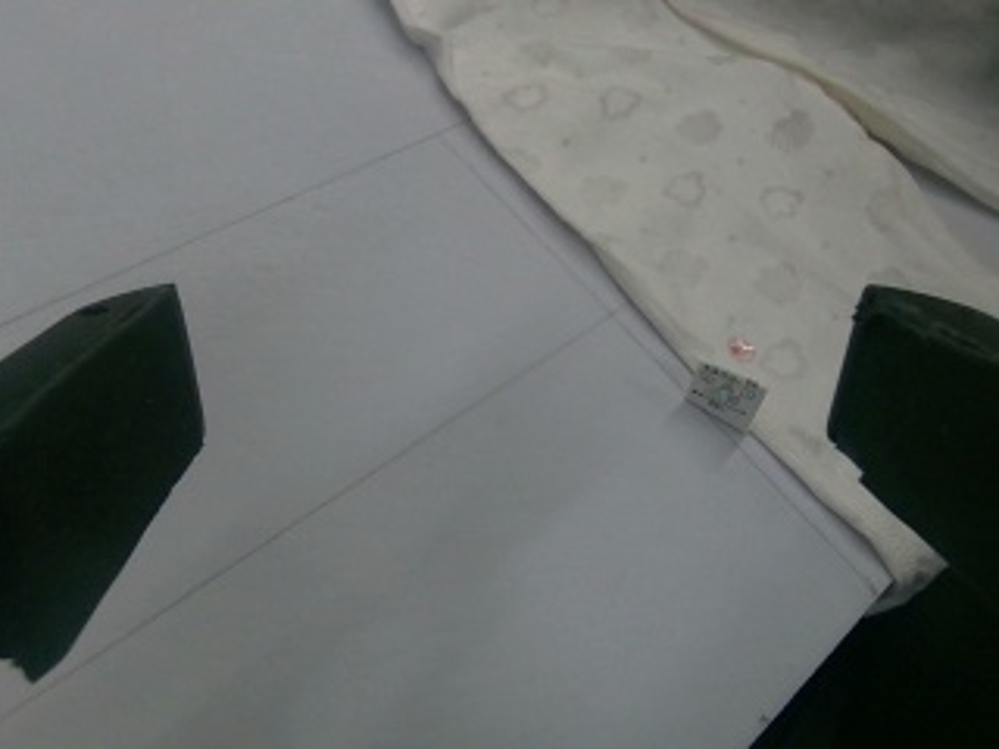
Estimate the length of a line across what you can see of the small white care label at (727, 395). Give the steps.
True size ~ 1.8 cm
Opposite edges: (694, 379), (756, 410)
Size in pixels = sqrt((756 - 694)**2 + (410 - 379)**2) = 69 px
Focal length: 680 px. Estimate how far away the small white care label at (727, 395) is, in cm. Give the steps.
Distance = focal length * true size / size in pixels = 680 * 1.8 / 69 = 17.7 cm
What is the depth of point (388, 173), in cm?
23.1
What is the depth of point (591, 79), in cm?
25.9
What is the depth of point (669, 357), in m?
0.209
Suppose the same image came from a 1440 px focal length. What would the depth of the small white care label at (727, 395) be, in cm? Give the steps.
Distance = focal length * true size / size in pixels = 1440 * 1.8 / 69 = 37.6 cm
